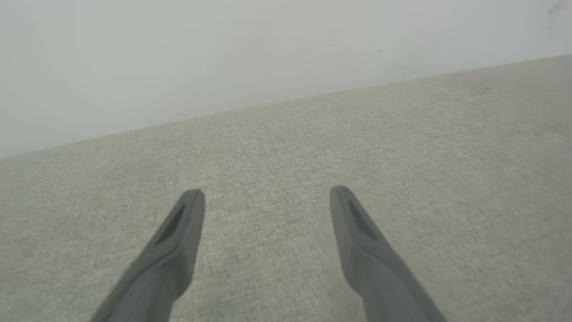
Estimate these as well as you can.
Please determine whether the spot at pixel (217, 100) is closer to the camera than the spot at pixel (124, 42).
no
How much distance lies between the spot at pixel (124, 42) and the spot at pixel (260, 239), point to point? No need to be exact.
approx. 16 inches
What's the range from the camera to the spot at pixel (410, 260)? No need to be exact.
approx. 5 inches
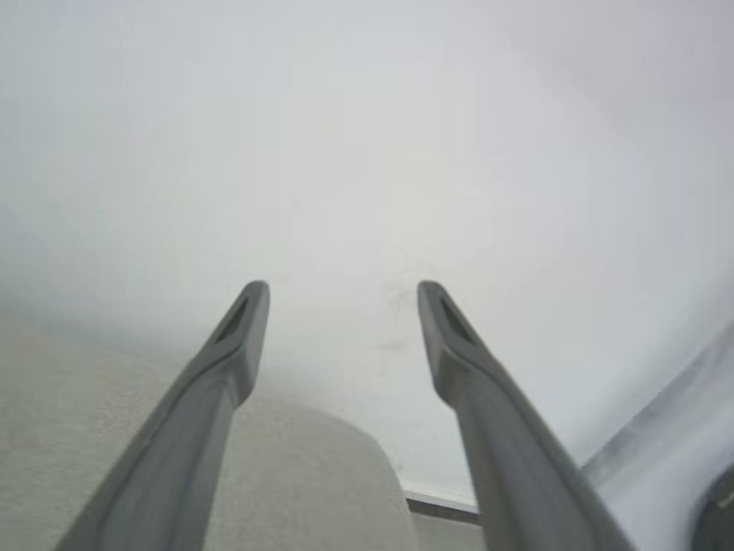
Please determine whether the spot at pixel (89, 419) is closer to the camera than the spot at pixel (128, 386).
yes
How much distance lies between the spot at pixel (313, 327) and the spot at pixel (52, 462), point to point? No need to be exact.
approx. 13 inches
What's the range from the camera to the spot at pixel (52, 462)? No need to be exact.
approx. 9 inches
